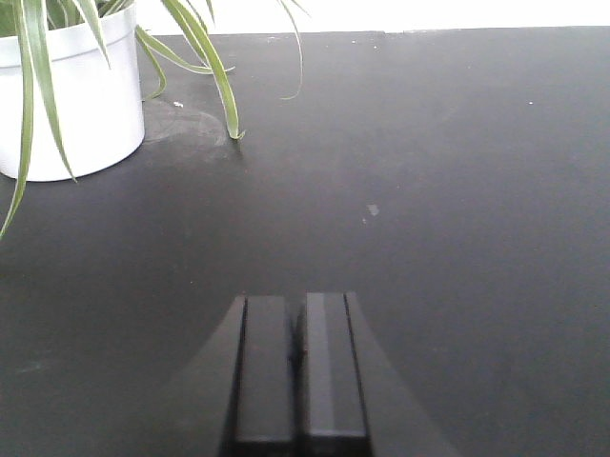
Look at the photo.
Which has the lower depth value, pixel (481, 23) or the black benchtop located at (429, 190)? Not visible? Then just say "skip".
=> The black benchtop located at (429, 190).
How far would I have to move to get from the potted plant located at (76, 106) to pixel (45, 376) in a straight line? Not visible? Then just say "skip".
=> 217 mm.
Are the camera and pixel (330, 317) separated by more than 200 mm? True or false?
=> False.
